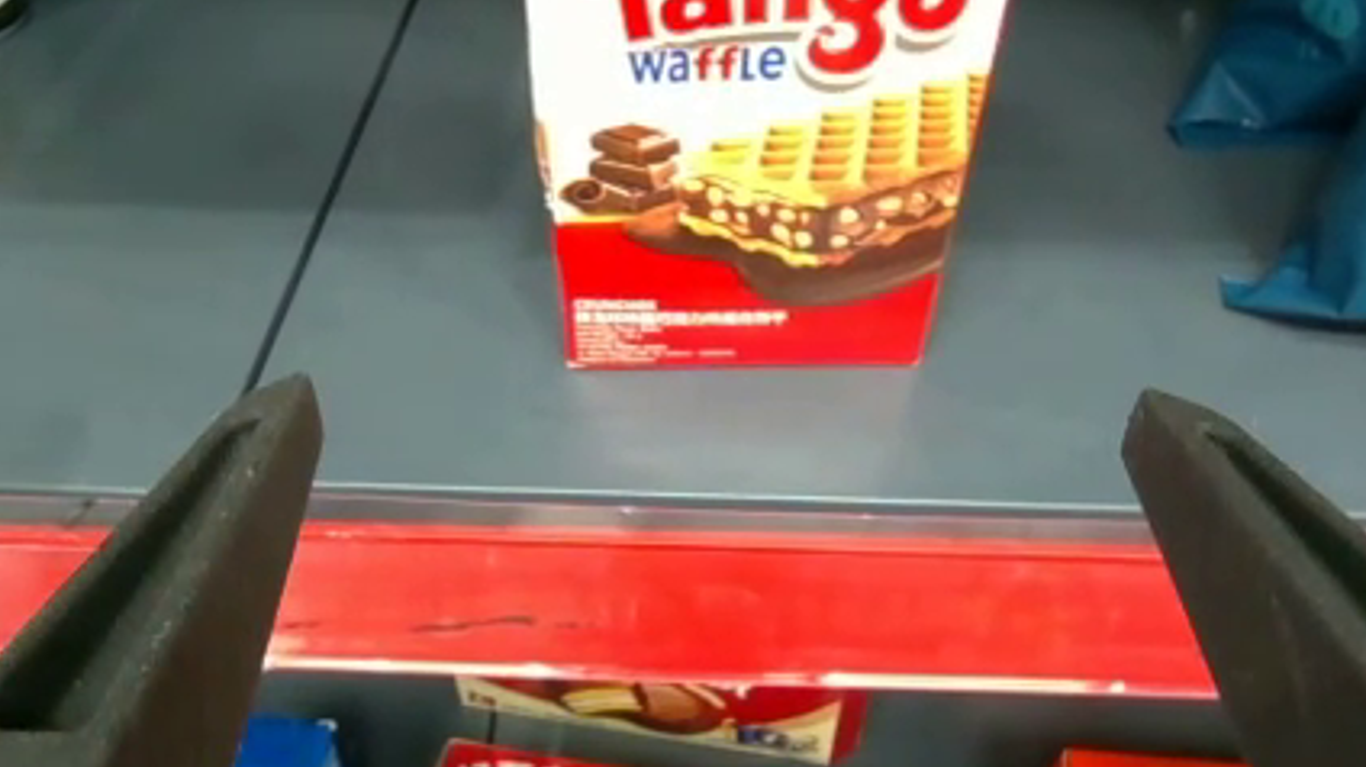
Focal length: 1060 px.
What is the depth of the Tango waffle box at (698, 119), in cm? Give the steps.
Physical span: about 9.8 cm
Edge pixels: (536, 119), (977, 119)
Span in the image = 977 - 536 = 441 px
Distance = focal length * physical span / span in the image = 1060 * 9.8 / 441 = 23.6 cm
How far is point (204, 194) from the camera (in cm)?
34.1
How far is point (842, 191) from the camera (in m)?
0.247
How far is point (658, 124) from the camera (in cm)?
23.5
